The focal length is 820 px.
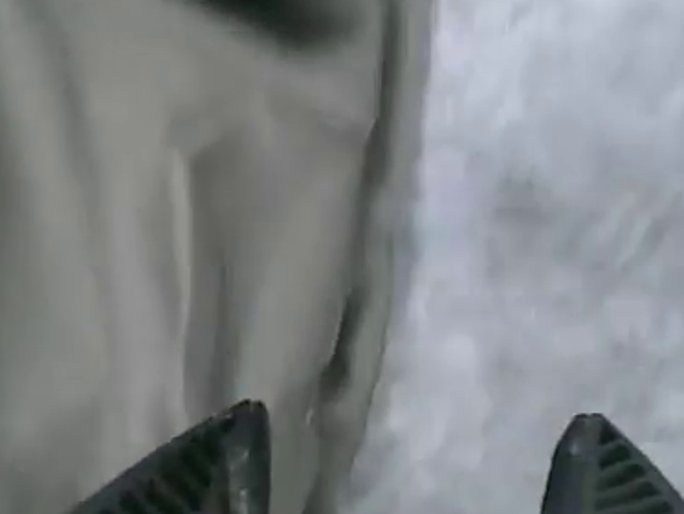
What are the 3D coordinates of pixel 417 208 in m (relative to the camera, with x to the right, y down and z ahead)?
(0.016, -0.010, 0.172)

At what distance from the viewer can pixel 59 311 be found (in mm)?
177

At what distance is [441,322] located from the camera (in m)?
0.18

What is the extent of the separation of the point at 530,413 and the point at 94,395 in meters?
0.10

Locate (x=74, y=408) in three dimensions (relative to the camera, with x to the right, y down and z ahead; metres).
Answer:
(-0.061, 0.034, 0.185)

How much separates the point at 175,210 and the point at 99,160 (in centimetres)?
1.7

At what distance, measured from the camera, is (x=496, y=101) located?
16.5 centimetres

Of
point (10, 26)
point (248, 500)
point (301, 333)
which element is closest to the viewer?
point (248, 500)

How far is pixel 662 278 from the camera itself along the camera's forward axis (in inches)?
7.04

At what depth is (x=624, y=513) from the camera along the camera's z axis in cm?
10.2

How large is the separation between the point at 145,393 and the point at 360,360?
0.160 feet

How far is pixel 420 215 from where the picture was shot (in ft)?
0.56

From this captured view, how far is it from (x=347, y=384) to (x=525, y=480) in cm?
5.0

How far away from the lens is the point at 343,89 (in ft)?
0.54

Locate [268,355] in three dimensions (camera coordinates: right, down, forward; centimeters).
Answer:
(-1.6, 2.2, 18.2)

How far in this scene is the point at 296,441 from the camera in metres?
0.19

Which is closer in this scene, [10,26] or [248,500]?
[248,500]

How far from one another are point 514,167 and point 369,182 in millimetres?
30

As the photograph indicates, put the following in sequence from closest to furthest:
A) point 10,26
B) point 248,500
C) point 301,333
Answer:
1. point 248,500
2. point 10,26
3. point 301,333

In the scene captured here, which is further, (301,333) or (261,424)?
(301,333)

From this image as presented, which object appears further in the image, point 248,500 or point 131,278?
point 131,278

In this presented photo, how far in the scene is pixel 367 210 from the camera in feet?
0.56
